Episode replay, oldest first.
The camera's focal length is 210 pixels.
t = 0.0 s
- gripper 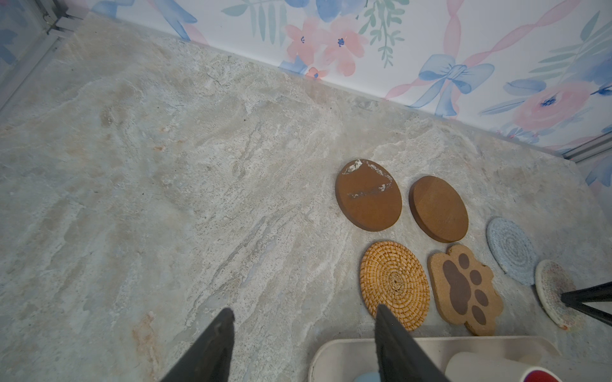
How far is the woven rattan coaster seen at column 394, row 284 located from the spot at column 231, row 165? about 264 millimeters
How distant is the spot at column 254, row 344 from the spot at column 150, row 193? about 196 millimeters
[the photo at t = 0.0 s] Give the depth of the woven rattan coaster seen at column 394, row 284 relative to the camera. about 287 millimeters
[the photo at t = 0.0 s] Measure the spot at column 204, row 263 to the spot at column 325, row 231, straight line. about 151 millimeters
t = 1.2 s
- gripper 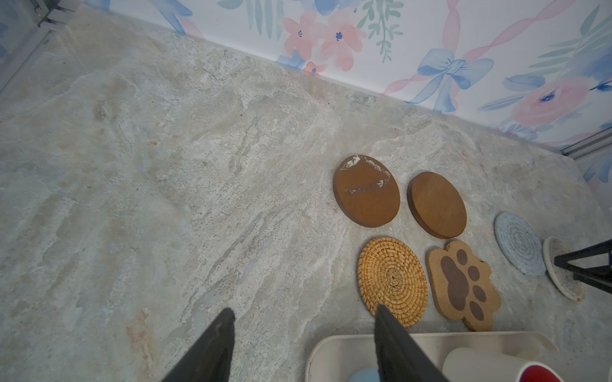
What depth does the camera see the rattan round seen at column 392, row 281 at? about 285 millimeters
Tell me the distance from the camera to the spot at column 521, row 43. about 382 millimeters
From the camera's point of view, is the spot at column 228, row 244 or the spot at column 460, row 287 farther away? the spot at column 460, row 287
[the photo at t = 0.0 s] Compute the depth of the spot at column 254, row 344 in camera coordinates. about 221 millimeters
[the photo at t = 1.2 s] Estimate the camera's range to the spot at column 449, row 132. about 460 millimeters
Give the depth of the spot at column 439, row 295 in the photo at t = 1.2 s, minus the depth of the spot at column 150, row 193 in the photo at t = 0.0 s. 48 millimeters
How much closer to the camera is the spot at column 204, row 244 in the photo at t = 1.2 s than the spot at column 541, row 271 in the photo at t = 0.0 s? 136 millimeters
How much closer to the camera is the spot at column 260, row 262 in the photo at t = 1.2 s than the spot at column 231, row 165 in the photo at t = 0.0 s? 40 millimeters
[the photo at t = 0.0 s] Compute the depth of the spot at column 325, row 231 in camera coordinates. about 291 millimeters
